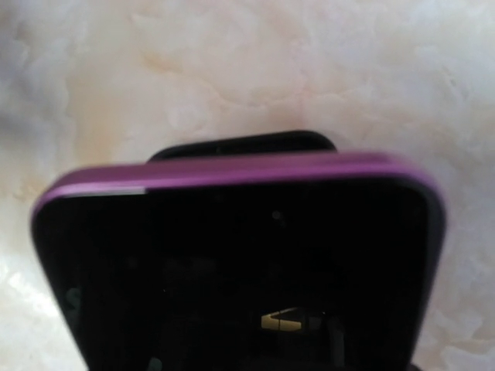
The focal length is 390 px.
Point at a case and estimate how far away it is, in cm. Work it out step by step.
Pixel: (241, 144)
Edge pixels: (162, 149), (328, 139)
Apparent size = √((328 − 162)² + (149 − 139)²) = 166 px
Actual size ≈ 6.5 cm
Distance from the camera = focal length × actual size / apparent size = 390 × 6.5 / 166 = 15.3 cm
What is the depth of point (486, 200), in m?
0.16
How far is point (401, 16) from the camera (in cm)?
16.2
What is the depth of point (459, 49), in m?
0.16
